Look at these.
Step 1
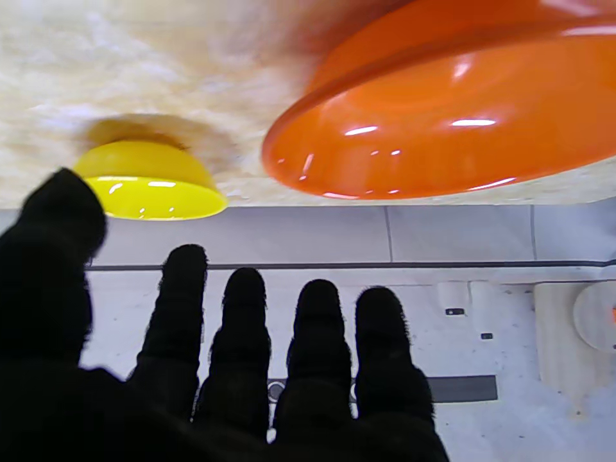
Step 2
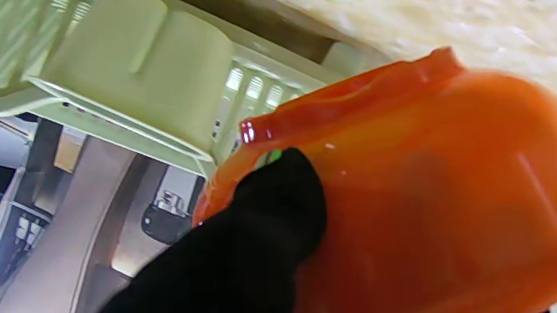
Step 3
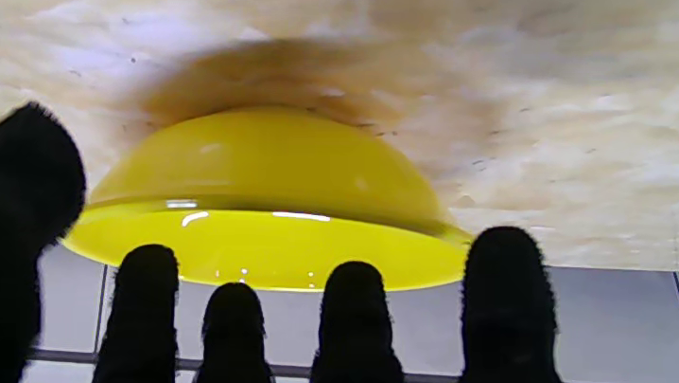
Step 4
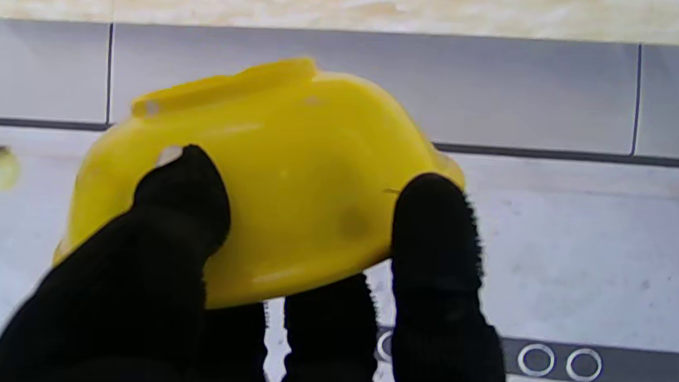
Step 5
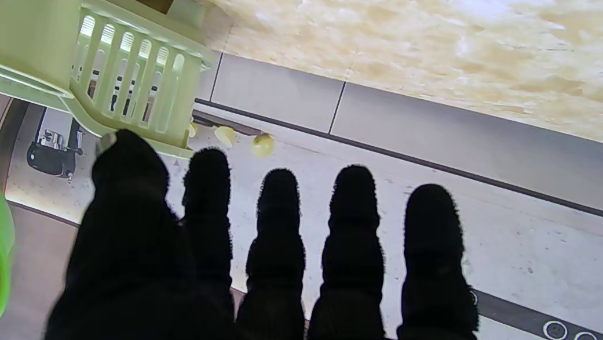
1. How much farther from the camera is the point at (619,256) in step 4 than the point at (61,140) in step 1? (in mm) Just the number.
205
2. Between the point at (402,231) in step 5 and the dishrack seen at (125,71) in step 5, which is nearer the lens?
dishrack seen at (125,71) in step 5
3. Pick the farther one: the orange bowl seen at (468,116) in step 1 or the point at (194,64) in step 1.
orange bowl seen at (468,116) in step 1
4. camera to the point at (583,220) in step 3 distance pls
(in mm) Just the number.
299
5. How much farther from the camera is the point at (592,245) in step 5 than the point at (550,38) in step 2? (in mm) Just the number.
213
